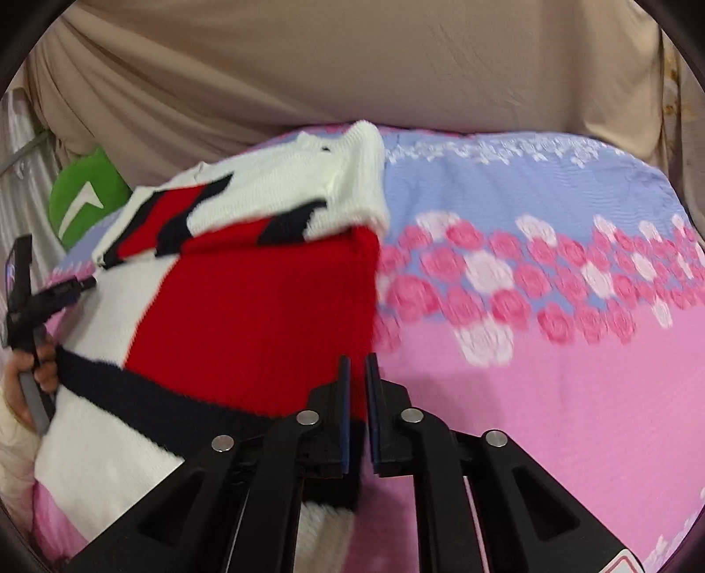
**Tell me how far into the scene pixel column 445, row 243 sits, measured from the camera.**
Its depth is about 20.2 centimeters.

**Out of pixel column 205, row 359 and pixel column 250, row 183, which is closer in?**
Pixel column 205, row 359 is the nearer one.

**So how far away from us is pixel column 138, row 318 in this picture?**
Close to 20.4 centimeters.

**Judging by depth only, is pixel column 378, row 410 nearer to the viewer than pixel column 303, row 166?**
yes

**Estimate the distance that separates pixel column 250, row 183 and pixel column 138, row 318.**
They're about 18.4 centimeters apart.

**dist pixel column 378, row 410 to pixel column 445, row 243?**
Straight line: 15.5 centimeters.

